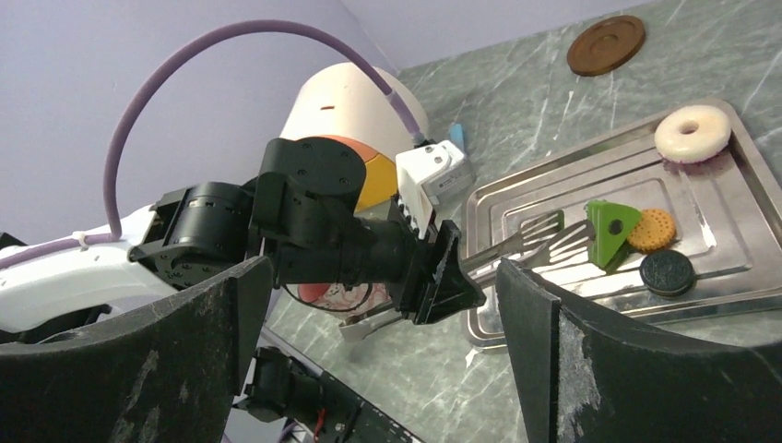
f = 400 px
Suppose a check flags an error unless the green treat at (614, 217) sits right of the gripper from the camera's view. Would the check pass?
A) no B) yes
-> B
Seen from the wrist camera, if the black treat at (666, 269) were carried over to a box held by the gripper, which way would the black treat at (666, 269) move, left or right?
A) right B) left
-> B
